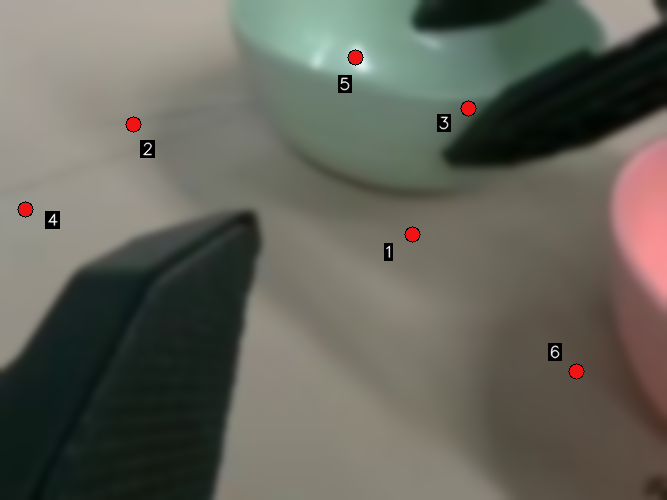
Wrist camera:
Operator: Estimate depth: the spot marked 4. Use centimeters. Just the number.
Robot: 32.2
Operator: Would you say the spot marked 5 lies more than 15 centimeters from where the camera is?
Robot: Yes
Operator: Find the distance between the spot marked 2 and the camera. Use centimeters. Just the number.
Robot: 37.0
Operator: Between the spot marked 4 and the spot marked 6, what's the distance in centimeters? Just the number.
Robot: 19.3
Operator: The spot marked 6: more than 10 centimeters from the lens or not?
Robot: Yes
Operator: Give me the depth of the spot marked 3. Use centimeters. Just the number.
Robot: 26.5
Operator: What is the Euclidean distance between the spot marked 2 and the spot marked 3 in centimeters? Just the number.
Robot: 15.9
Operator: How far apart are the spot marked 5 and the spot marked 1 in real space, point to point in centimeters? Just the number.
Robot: 9.7
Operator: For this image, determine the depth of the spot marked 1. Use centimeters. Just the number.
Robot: 30.3
